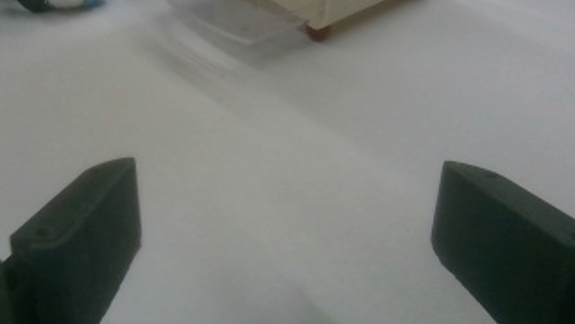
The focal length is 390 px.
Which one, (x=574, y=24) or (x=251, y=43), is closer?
(x=251, y=43)

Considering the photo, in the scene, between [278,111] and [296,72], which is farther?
[296,72]

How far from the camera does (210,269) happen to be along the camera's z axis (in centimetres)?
15.4

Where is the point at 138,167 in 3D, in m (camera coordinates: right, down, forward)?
(-0.073, 0.003, 0.186)

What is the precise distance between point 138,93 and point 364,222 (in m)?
0.149

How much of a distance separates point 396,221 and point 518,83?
0.147 m

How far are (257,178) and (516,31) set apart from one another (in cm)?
24.5

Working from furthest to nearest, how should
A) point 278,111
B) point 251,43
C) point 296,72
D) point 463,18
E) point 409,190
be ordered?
point 463,18 > point 251,43 > point 296,72 > point 278,111 > point 409,190

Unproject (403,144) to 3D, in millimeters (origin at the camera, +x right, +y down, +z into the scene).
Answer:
(61, -10, 212)

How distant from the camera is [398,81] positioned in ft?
0.823

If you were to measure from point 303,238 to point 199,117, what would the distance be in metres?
0.094

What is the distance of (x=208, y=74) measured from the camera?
0.244 metres

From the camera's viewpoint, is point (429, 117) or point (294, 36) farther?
point (294, 36)

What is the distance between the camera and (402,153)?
0.207m

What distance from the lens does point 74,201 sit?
0.071 m

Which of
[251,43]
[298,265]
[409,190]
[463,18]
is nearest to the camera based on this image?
[298,265]

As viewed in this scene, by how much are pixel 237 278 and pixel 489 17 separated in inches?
11.50

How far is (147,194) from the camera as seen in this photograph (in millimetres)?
176

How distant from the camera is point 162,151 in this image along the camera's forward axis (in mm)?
195

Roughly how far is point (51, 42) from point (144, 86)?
0.092 metres

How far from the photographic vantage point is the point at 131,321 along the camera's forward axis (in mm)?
137

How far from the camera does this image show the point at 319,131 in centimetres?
21.4

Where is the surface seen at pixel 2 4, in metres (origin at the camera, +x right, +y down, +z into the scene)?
(-0.230, -0.127, 0.288)
